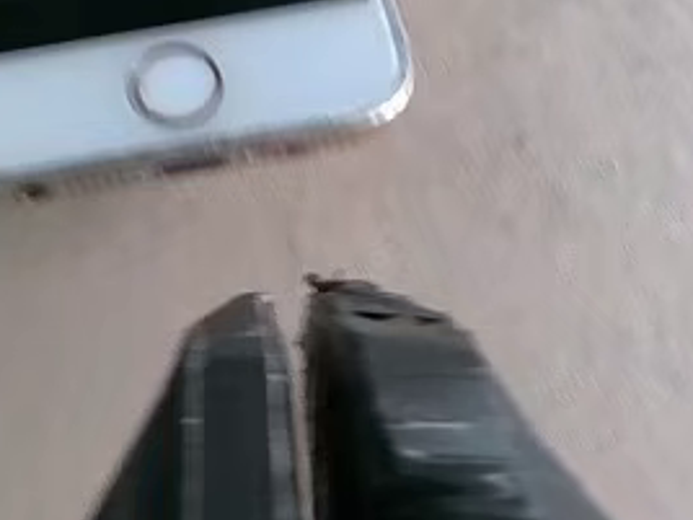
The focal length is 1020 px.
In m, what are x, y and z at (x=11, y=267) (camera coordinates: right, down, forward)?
(-0.044, 0.001, 0.132)

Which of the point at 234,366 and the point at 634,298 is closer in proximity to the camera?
the point at 234,366

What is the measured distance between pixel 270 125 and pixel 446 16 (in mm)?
42

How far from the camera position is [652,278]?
0.150 metres

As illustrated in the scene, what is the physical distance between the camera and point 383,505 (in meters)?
0.067

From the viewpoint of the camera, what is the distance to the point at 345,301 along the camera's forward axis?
90mm

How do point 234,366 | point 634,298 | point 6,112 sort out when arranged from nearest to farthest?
point 234,366
point 6,112
point 634,298

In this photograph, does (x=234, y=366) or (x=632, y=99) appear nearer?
(x=234, y=366)

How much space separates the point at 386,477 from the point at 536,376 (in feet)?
0.260

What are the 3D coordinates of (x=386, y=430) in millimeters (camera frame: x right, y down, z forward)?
(3, 11, 70)

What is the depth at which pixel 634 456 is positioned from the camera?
14.3 centimetres

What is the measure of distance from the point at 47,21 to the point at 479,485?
0.082 metres

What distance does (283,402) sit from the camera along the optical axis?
7.3 cm

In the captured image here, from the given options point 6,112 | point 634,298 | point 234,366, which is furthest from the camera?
point 634,298

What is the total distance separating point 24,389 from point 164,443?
66mm

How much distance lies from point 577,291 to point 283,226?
0.042 m

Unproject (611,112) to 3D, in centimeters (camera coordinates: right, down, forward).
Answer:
(3.7, -2.1, 15.3)

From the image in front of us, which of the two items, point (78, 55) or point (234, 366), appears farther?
point (78, 55)

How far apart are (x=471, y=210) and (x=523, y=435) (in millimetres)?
76

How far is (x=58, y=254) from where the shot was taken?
134 millimetres

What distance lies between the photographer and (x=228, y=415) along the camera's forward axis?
0.232ft

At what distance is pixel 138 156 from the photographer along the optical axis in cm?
12.0

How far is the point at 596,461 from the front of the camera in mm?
142
